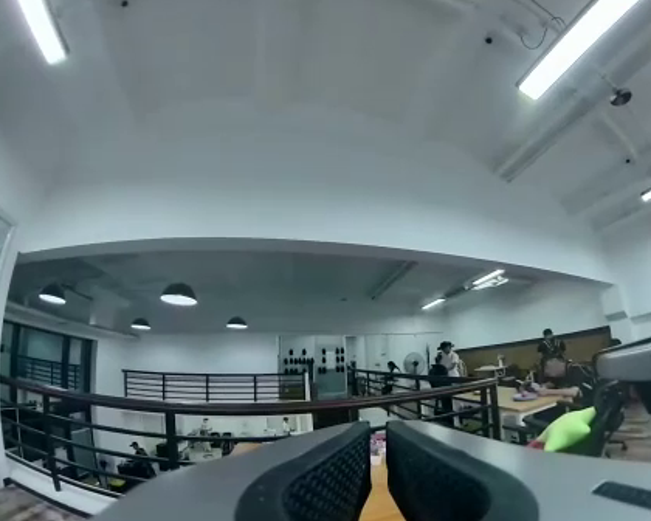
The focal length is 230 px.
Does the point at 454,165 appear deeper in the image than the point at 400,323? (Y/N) N
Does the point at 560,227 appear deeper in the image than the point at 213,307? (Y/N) N
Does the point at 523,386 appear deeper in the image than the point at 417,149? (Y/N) N
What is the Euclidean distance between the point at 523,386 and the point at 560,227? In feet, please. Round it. They're about 8 ft apart.
